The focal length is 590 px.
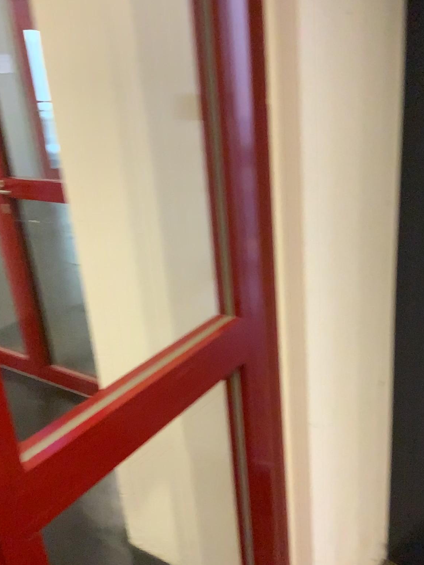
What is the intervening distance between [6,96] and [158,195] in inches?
61.3

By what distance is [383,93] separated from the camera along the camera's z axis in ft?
4.05

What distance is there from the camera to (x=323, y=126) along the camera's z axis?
1.07 m

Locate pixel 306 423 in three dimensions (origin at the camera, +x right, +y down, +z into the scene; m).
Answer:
(0.21, 0.31, 1.29)

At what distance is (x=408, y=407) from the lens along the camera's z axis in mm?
1591

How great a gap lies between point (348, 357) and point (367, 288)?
222 millimetres

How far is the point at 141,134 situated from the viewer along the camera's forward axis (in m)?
1.29

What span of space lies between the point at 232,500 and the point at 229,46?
3.15ft

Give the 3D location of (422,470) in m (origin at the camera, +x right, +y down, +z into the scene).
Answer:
(0.60, 0.54, 1.65)

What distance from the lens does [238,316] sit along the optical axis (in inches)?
43.1

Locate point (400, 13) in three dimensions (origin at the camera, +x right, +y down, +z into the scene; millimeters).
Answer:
(392, -559, 1214)

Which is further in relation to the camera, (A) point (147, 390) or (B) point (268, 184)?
(B) point (268, 184)

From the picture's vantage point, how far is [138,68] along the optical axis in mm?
1179

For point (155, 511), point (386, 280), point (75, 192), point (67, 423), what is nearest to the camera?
point (67, 423)

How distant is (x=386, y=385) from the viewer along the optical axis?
155cm

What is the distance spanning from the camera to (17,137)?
8.54 ft

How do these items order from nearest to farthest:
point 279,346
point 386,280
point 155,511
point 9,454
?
point 9,454 → point 279,346 → point 386,280 → point 155,511

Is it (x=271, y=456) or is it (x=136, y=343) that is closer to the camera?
(x=271, y=456)

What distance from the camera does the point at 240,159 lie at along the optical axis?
1.03 m

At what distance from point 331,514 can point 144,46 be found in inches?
47.1

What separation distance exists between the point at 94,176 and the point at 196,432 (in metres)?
0.70

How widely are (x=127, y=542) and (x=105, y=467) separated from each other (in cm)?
136

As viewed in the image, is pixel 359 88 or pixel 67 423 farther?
pixel 359 88
